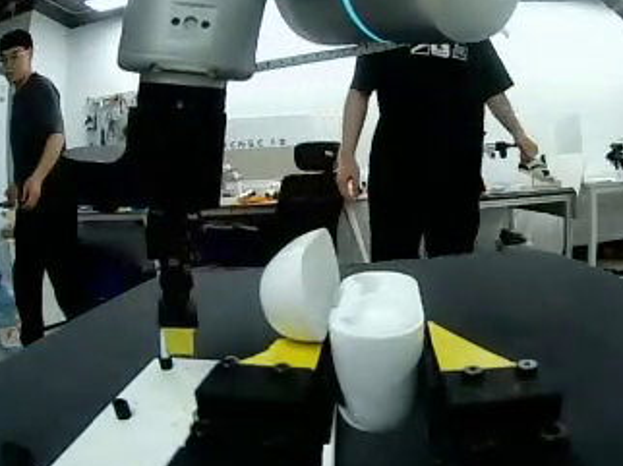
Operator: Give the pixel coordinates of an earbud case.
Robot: (376, 374)
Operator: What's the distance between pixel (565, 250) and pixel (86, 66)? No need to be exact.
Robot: 14 feet.
